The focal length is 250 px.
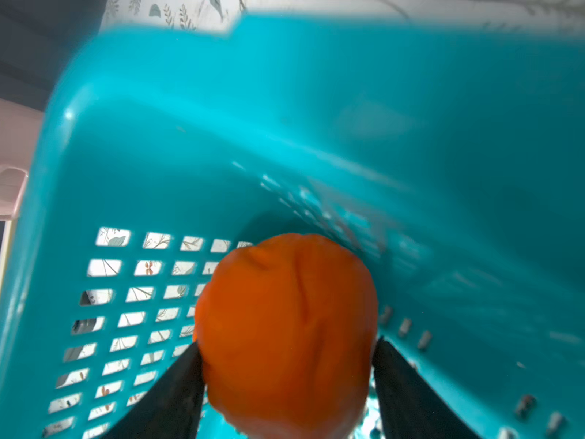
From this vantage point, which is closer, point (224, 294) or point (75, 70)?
point (75, 70)

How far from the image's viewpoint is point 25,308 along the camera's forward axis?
0.075 m

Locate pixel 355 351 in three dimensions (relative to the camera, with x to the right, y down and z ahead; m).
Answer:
(0.020, 0.040, 0.080)

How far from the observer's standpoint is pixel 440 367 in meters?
0.103

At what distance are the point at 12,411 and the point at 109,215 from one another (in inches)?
2.77

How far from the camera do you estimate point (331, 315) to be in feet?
0.259

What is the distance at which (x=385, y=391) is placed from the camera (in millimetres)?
85

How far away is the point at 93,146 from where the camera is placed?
2.66 inches

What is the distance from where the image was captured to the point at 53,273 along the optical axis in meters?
0.077

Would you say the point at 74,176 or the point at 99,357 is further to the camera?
the point at 99,357

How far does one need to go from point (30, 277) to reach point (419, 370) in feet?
0.469

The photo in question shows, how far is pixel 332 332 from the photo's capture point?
0.078 m

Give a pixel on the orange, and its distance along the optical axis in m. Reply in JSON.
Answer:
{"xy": [287, 304], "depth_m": 0.078}

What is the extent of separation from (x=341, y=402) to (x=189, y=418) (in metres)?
0.050

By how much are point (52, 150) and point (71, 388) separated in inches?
3.44

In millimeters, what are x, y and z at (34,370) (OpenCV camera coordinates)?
(-87, 48, 84)

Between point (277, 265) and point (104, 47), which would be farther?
point (277, 265)

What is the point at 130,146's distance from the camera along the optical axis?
0.234 ft
